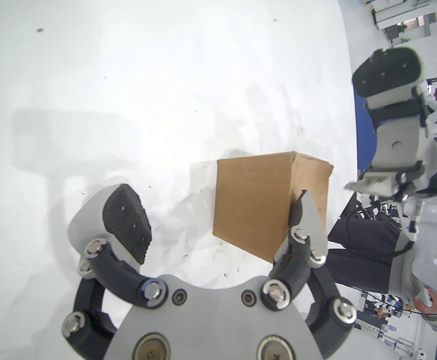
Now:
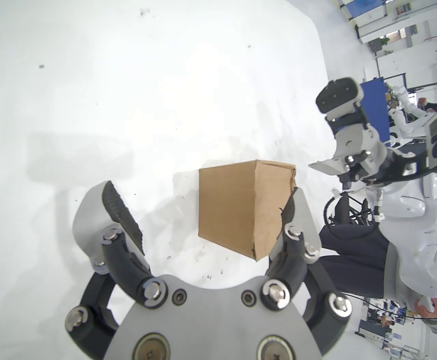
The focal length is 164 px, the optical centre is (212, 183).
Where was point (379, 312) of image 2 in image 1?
[377, 304]
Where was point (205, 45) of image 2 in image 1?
[227, 15]
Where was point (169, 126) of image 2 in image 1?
[186, 109]
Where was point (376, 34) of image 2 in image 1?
[393, 20]
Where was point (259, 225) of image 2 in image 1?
hidden
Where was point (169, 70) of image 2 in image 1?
[187, 42]
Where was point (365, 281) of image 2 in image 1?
[370, 275]
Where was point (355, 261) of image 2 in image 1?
[361, 255]
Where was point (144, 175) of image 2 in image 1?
[159, 165]
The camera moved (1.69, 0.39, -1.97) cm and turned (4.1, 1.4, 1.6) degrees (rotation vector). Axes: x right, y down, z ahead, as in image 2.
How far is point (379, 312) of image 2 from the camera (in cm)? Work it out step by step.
In image 1: (377, 304)
Lens distortion: too large to triangulate
Depth by eye ≈ 419.1 cm
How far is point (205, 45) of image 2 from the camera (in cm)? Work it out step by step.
In image 1: (227, 15)
Lens distortion: too large to triangulate
Depth by eye ≈ 20.2 cm
